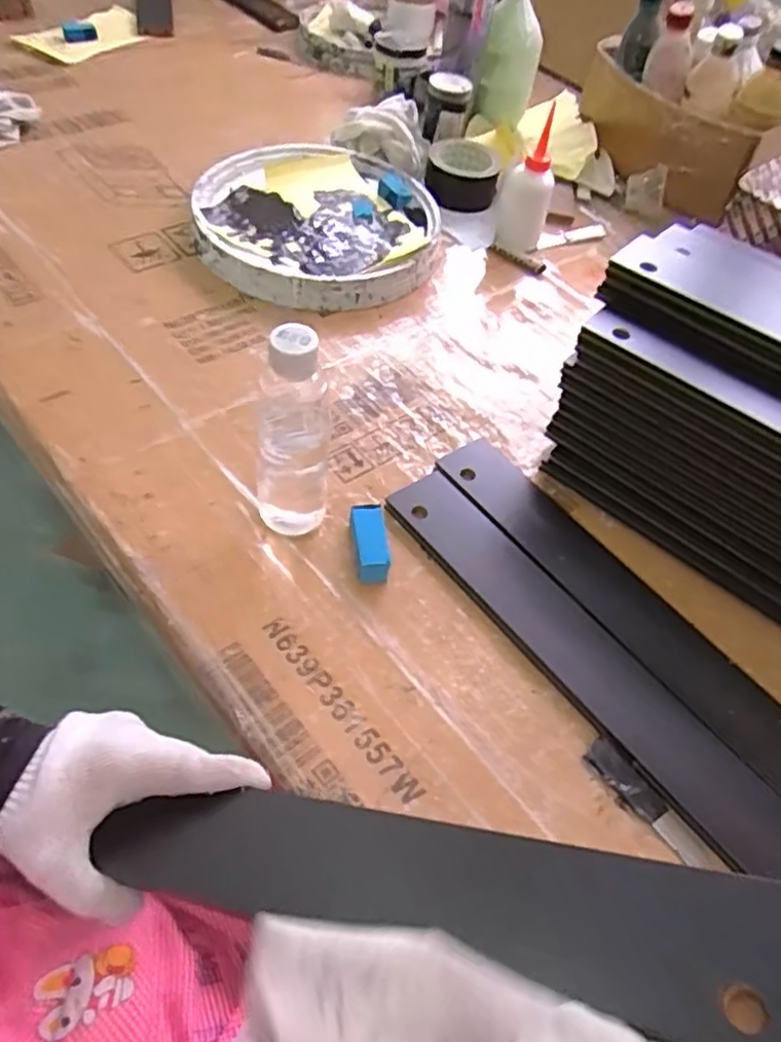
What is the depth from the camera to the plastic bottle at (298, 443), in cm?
51.1
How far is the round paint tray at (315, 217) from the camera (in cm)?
82.2
